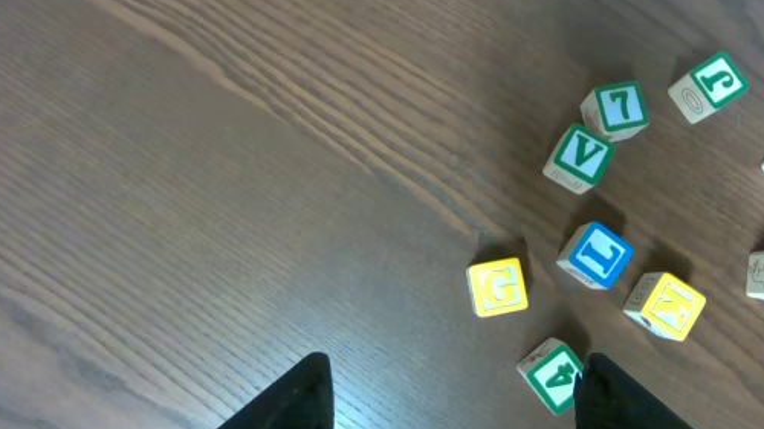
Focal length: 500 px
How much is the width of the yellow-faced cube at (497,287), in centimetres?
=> Roughly 3.1 cm.
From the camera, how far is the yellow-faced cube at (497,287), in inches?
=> Roughly 11.4 in.
